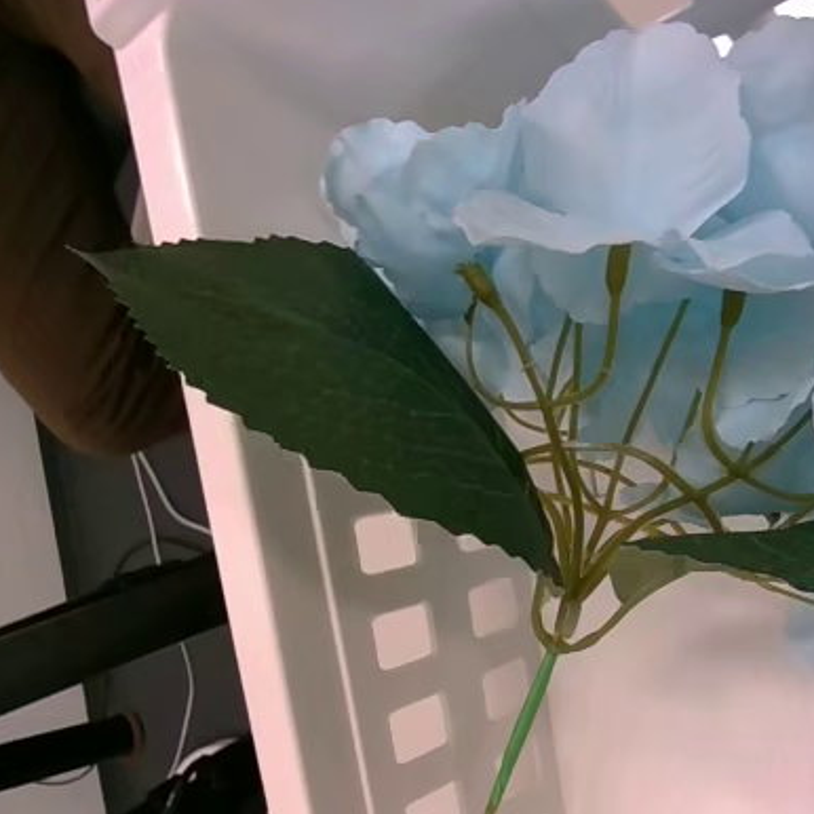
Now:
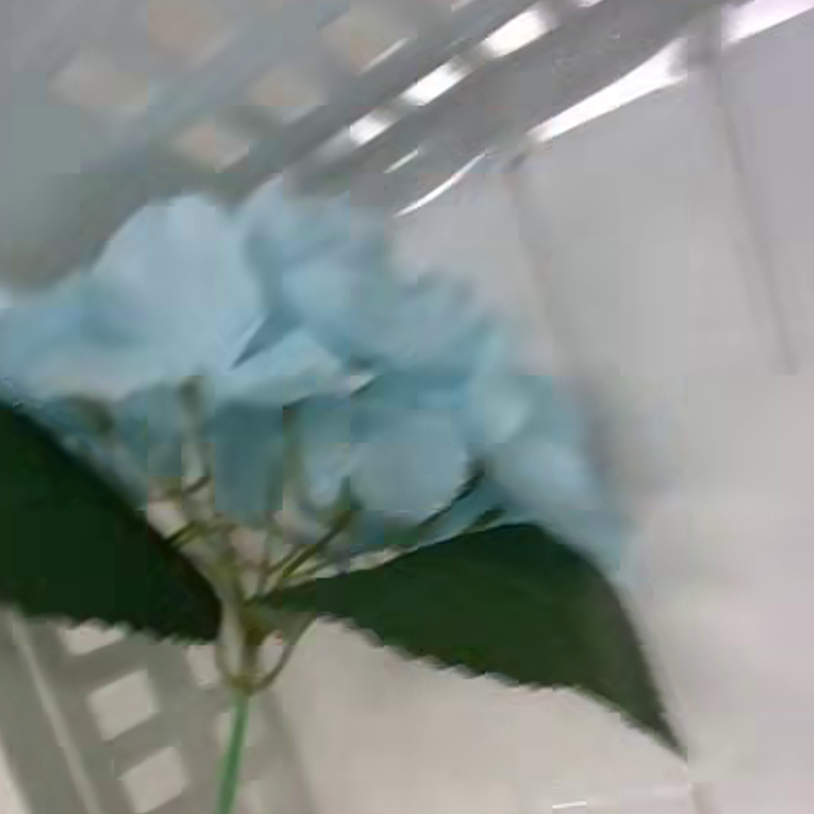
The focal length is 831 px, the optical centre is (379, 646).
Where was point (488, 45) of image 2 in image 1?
out of view
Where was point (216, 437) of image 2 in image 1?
[621, 337]
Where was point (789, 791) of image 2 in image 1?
out of view
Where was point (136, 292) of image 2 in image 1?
[573, 140]
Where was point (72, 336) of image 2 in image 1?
[488, 186]
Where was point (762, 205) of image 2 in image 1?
out of view
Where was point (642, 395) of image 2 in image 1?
out of view
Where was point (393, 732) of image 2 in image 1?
[679, 727]
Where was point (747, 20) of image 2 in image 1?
out of view
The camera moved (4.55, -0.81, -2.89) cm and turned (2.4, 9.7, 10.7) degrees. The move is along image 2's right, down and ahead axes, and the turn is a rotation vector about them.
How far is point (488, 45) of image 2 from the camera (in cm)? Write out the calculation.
Match in image 1: out of view, so can't triangulate
Estimated depth ~ 20.6 cm
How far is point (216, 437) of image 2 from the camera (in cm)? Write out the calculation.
Match in image 1: (621, 337)
Lens distortion: small
With the camera's turn undone = (621, 337) rotated by (-2.4, -9.7, -10.7) degrees = (418, 359)
Disparity in x = 418 - 216 = 202 px
Pixels from centre = 418 - 379 = 39 px
Depth = (focal length * move right - pixels from centre * move ahead) / disparity = (831 * 4.55 - 39 * (-2.89)) / 202 = (3781.05 - (-112.71)) / 202 = 3893.76 / 202 = 19.3 cm
